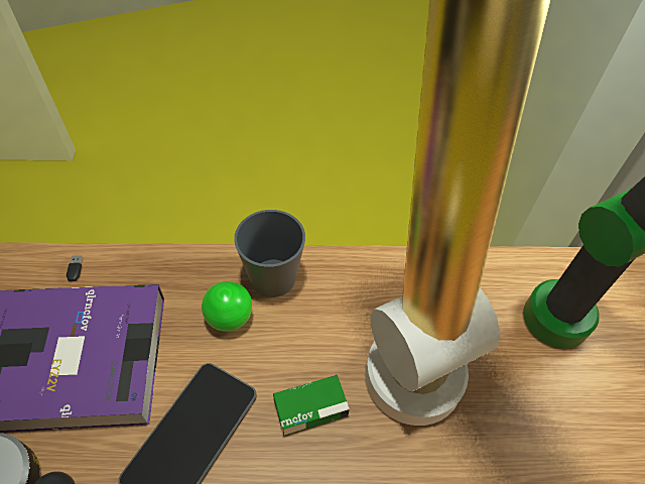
- What depth would a depth sensor at the camera report for the cup at pixel (270, 247)? (in cm) Reply in plain English.
- The cup at pixel (270, 247) is at a depth of 67.8 centimeters.
- What is the distance between pixel (406, 139) and the box at pixel (310, 404), measured point to point? (in cm) Reply in plain English.
- The straight-line distance between pixel (406, 139) and the box at pixel (310, 404) is 177.1 centimeters.
- What depth would a depth sensor at the camera report for the box at pixel (310, 404)? (in cm) Reply in plain English.
- The depth of the box at pixel (310, 404) is 56.7 centimeters.
- Is pixel (348, 44) located more distant from the camera compared to the ball at pixel (227, 306)?
- yes
- Estimate the extra distance from the camera to pixel (414, 86) compared with pixel (555, 272). (in cm) Reply in plain English.
- The depth offset of pixel (414, 86) relative to pixel (555, 272) is 170.3 centimeters.
- The USB stick at pixel (75, 268) is how far from the camera? (in cm) Reply in plain English.
- The USB stick at pixel (75, 268) appears at a camera distance of 67.2 centimeters.
- Distance of pixel (291, 331) from the lens? (in cm) Reply in plain English.
- Pixel (291, 331) appears at a camera distance of 64.1 centimeters.
